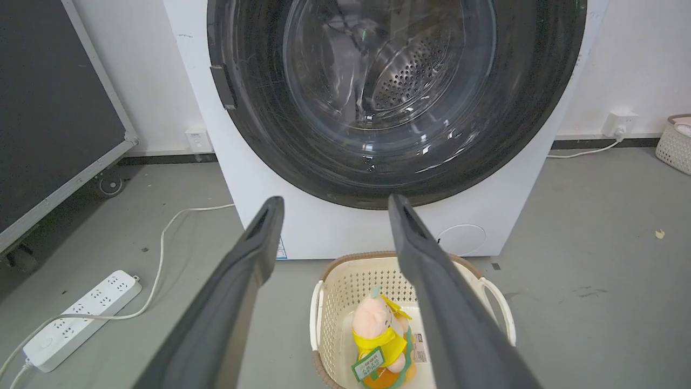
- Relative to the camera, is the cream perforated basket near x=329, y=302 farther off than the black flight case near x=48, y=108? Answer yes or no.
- no
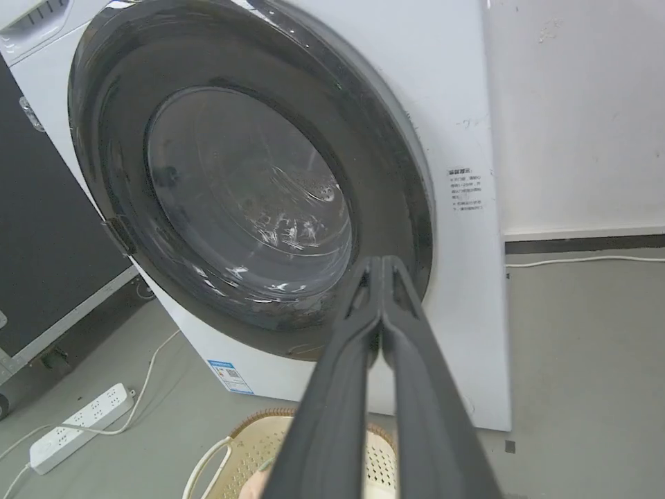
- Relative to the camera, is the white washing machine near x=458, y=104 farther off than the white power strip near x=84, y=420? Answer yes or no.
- no
